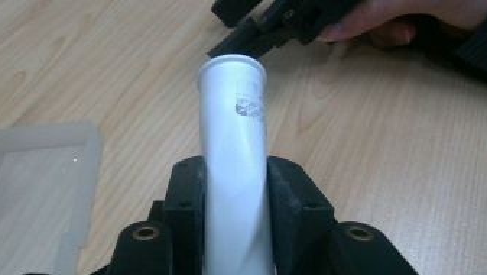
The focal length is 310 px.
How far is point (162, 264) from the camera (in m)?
0.063
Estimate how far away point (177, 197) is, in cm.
7.9
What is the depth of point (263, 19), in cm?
18.4
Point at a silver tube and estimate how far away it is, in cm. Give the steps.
Location: (234, 196)
Edges: (206, 194), (268, 193)
Size in the image = sqrt((268 - 206)^2 + (194 - 193)^2) = 62 px
Actual size ≈ 1.8 cm
Distance = focal length * actual size / size in the image = 310 * 1.8 / 62 = 9.0 cm
